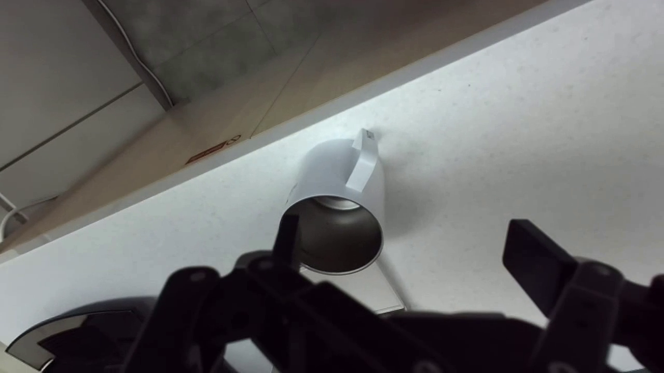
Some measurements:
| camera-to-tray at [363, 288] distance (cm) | 43.8 |
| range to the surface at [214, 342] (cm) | 10.7 |
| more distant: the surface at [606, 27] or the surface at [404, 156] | surface at [404, 156] |
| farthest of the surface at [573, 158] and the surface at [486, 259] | surface at [486, 259] |
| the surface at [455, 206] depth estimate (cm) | 38.9 |
